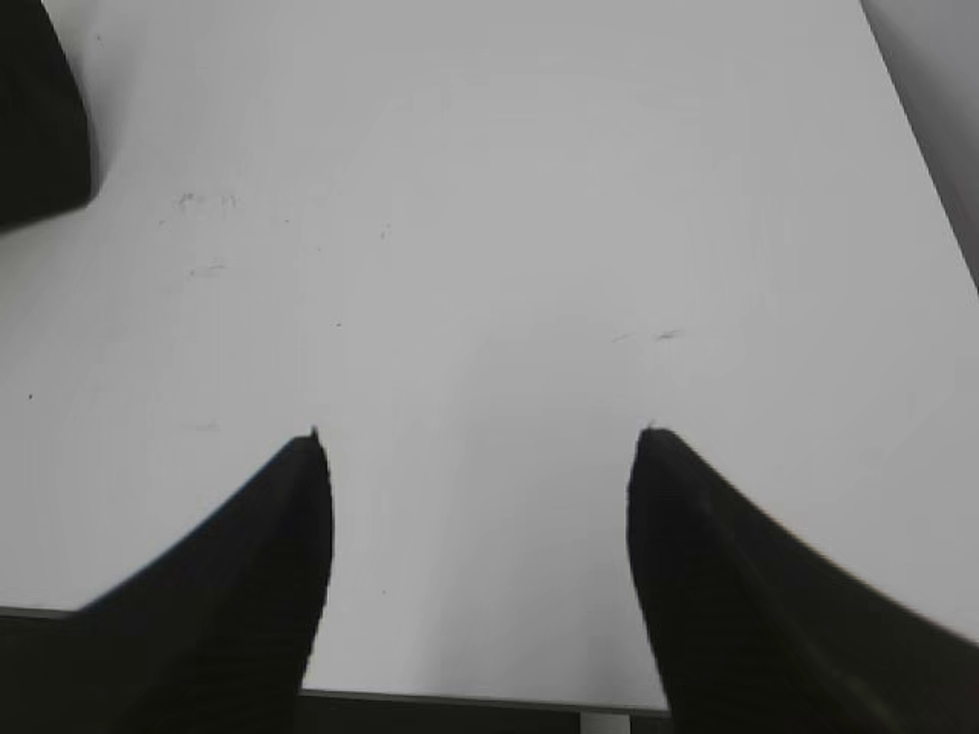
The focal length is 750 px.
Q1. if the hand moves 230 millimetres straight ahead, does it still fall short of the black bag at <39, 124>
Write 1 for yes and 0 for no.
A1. 1

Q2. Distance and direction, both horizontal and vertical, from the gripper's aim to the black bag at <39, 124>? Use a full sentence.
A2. Before approaching the black bag at <39, 124>, the arm must first move 227 millimetres left and 12 millimetres up.

